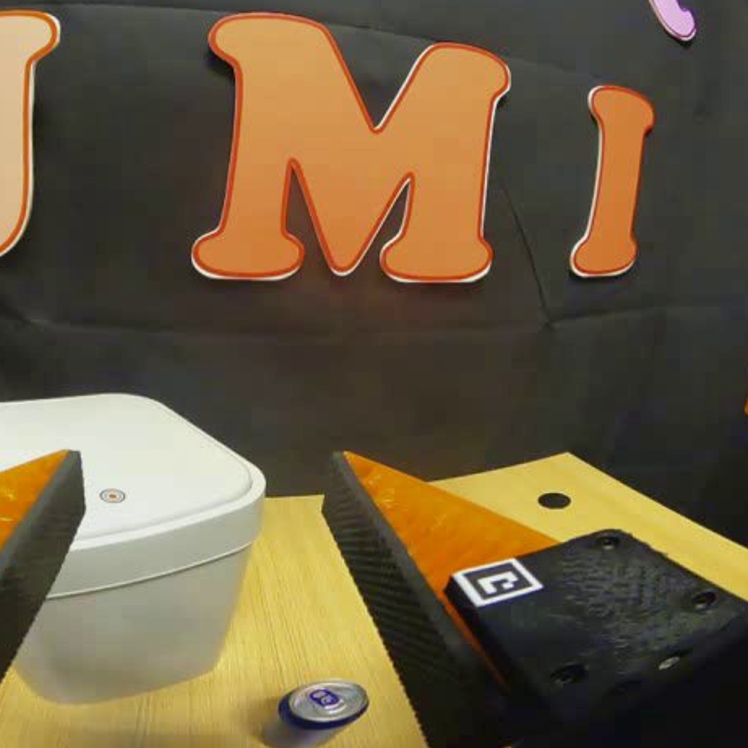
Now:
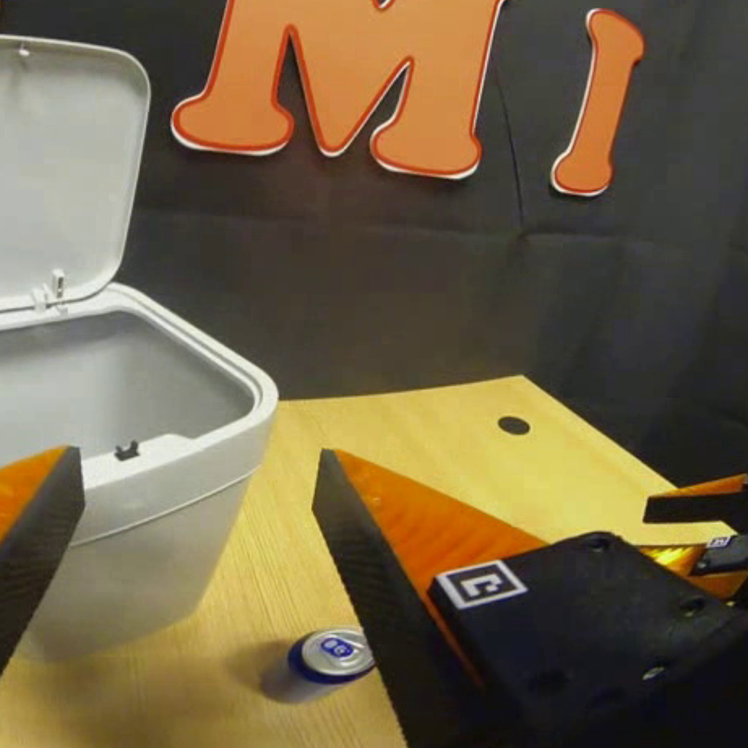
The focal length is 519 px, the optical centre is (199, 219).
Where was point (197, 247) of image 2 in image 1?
[226, 365]
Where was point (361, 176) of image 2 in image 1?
[374, 289]
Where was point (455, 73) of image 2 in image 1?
[457, 182]
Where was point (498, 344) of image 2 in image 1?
[534, 428]
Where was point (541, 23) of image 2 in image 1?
[540, 113]
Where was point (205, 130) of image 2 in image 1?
[223, 262]
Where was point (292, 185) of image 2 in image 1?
[310, 304]
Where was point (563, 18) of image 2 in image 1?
[564, 103]
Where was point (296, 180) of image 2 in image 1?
[312, 299]
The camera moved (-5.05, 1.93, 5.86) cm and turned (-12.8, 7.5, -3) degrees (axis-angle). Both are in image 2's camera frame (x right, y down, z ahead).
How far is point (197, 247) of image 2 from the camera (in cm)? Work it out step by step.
Match in image 1: (226, 365)
Lens distortion: too large to triangulate
Depth by eye: about 54.7 cm
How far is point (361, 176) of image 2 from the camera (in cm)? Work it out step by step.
Match in image 1: (374, 289)
Lens distortion: too large to triangulate
Depth by eye: about 54.5 cm
